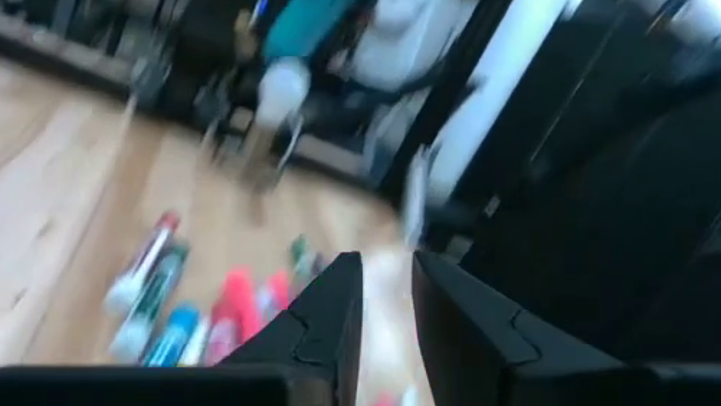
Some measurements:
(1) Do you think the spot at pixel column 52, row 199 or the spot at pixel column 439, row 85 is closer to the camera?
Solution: The spot at pixel column 52, row 199.
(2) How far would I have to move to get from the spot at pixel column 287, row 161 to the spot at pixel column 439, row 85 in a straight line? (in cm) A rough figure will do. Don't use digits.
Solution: Twenty-six centimetres.
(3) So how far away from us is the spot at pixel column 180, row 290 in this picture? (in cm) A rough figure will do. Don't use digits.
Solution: Thirty-five centimetres.
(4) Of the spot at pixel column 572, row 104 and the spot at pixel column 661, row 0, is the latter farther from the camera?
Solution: Yes.
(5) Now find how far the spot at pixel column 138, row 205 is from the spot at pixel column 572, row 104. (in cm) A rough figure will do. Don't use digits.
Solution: Two hundred sixty-three centimetres.
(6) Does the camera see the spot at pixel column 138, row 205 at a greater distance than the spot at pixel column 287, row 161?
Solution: No.
